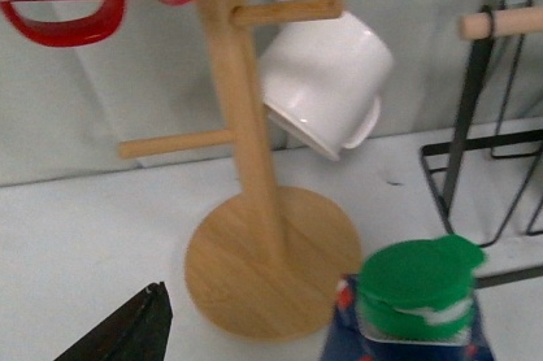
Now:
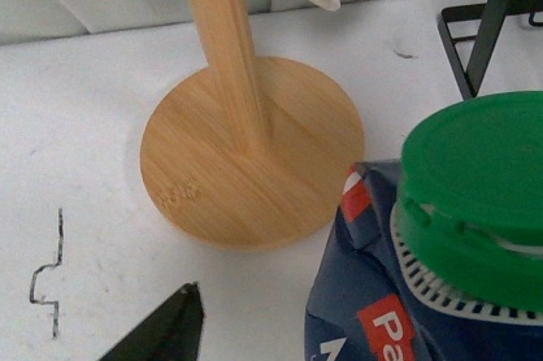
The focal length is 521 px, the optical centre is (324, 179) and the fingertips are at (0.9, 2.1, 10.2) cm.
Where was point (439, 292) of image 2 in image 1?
[377, 334]
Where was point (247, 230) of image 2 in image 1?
[268, 325]
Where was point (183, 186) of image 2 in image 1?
[218, 290]
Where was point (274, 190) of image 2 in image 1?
[290, 293]
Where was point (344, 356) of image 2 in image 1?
out of view
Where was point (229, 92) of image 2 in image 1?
[257, 218]
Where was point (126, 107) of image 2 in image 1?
[172, 226]
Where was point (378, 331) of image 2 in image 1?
out of view
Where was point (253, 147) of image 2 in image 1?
[274, 259]
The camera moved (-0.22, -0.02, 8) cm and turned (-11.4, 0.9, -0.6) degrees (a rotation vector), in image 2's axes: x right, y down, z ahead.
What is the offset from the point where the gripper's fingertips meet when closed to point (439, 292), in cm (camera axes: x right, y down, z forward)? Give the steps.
Match in image 1: (377, 334)
Lens distortion: small
Without the rotation = (377, 334) rotated by (11.4, -0.9, 0.6) degrees = (366, 226)
Parallax in x = 366 - 439 = -73 px
Pixels from centre = 366 - 324 = 42 px
Depth = (focal length × move right - pixels from centre × move ahead) / parallax = (521 × (-0.22) - 42 × 8) / (-73) = (-114.62 - 336) / (-73) = -450.62 / (-73) = 6.2 cm
Right of the camera = (x - centre x) × depth / focal length = (439 - 324) × 6.2 / 521 = 1.4 cm
Down from the camera = (y - centre y) × depth / focal length = (292 - 179) × 6.2 / 521 = 1.3 cm
Offset = (right, down, depth) - fingertips = (1.4, 1.3, 6.2) - (0.9, 2.1, 10.2) = (0.5, -0.8, -4.0) cm
Would the fingertips close on that exact spot? no
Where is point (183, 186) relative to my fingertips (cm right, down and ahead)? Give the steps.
Match in image 1: (218, 290)
Lens distortion: small
Without the rotation = (218, 290) rotated by (11.4, -0.9, 0.6) degrees = (211, 184)
Parallax in x = 211 - 183 = 28 px
Pixels from centre = 211 - 324 = -113 px
Depth = (focal length × move right - pixels from centre × move ahead) / parallax = (521 × (-0.22) - (-113) × 8) / 28 = (-114.62 - (-904)) / 28 = 789.38 / 28 = 28.2 cm
Right of the camera = (x - centre x) × depth / focal length = (183 - 324) × 28.2 / 521 = -7.6 cm
Down from the camera = (y - centre y) × depth / focal length = (186 - 179) × 28.2 / 521 = 0.4 cm
Offset = (right, down, depth) - fingertips = (-7.6, 0.4, 28.2) - (0.9, 2.1, 10.2) = (-8.5, -1.7, 18.0) cm
Would the fingertips close on that exact spot? no
